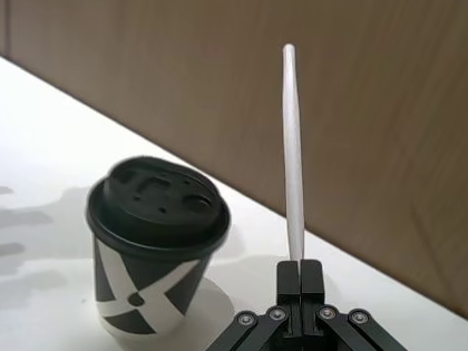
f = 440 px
From the image, estimate how long the cup really is. (in centimeters) 11.2 cm end to end.
What's the minimum gripper opening that fits around the cup? (in centimeters) About 7.9 cm, judging by the image.
